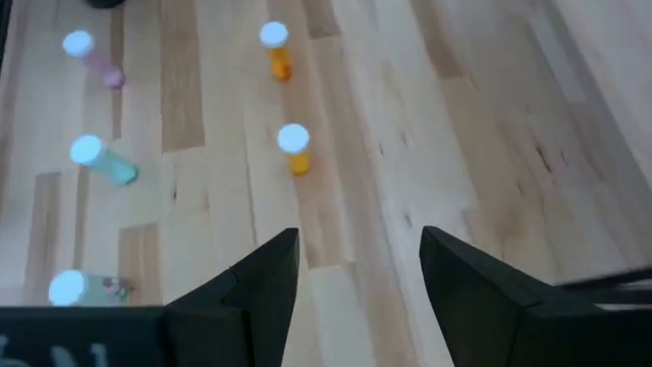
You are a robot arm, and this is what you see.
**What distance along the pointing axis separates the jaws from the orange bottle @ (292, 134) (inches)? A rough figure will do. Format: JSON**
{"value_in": 7}

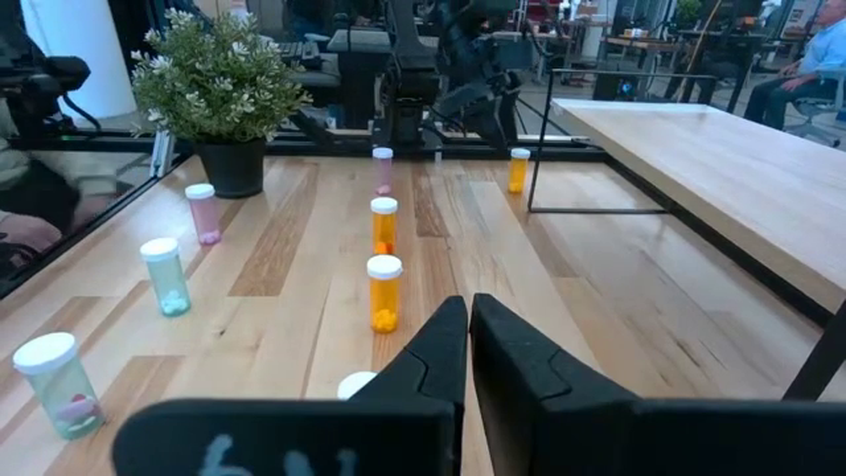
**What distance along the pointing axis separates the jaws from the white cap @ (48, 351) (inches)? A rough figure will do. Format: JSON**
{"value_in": 4}

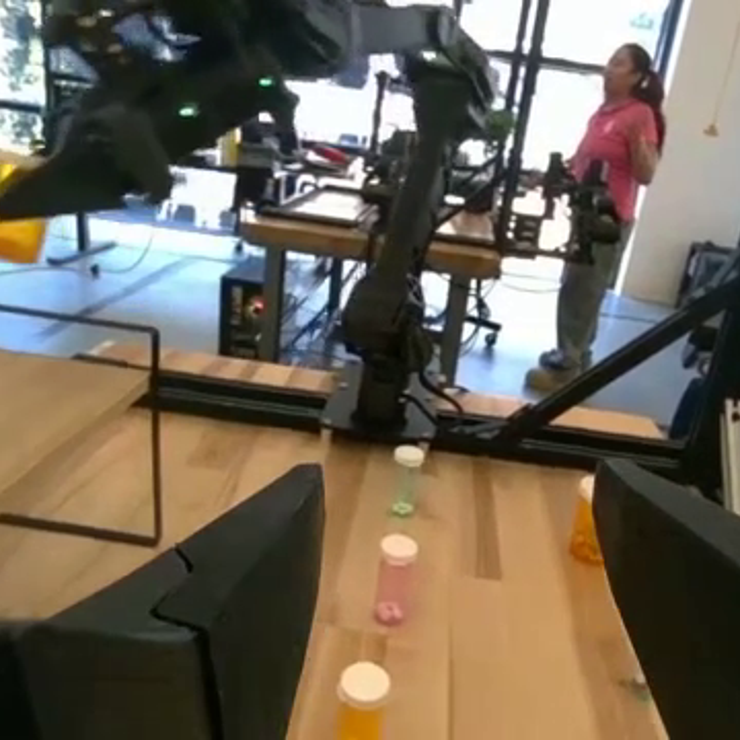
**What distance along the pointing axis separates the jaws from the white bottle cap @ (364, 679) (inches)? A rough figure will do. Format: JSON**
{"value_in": 7}

